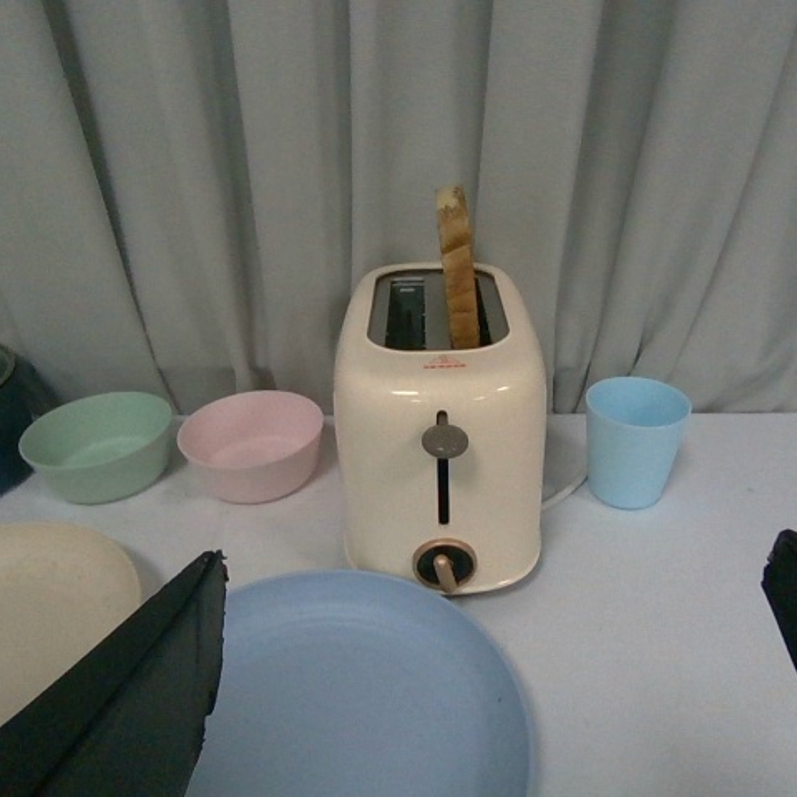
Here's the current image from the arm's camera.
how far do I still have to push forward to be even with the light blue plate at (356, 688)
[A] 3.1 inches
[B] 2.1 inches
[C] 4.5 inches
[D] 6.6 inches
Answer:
[D]
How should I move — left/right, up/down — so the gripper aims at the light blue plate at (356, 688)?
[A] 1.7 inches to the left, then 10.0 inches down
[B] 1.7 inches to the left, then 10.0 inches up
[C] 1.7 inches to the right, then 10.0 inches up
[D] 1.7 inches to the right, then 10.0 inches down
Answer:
[A]
